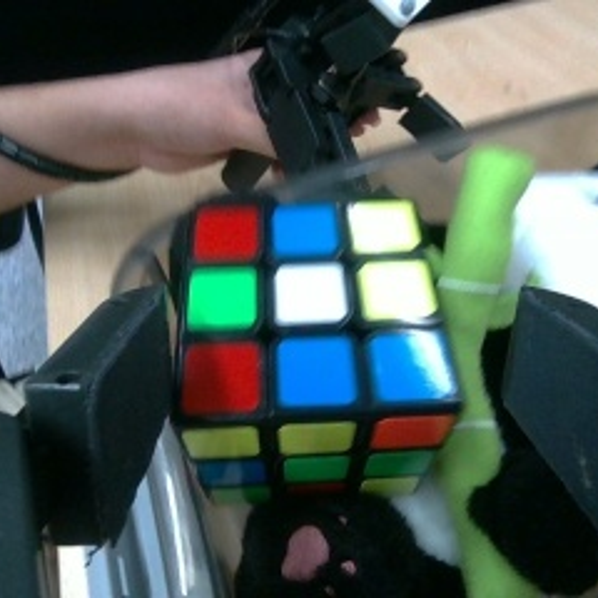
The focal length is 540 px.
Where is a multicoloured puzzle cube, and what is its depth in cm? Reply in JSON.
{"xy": [317, 404], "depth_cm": 11.9}
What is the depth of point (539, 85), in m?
0.465
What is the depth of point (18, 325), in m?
1.151
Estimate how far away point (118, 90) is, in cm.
32.1
